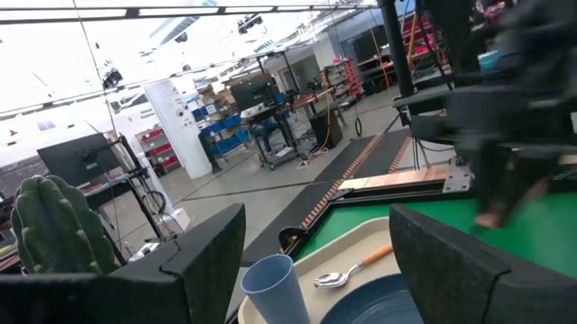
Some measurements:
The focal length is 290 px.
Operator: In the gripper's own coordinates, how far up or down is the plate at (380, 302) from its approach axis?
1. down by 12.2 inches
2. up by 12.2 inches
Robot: 1.
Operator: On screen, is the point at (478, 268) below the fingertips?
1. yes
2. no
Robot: 1.
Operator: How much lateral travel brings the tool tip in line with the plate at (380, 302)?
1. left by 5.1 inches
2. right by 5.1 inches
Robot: 2.
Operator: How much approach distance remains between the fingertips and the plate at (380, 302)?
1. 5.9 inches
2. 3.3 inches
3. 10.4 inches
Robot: 3.
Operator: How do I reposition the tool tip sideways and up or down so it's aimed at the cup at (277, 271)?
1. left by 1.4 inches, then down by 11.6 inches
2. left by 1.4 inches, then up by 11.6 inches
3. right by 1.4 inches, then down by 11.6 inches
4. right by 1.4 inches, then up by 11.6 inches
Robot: 1.
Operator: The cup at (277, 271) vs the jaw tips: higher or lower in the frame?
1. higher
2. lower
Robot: 2.
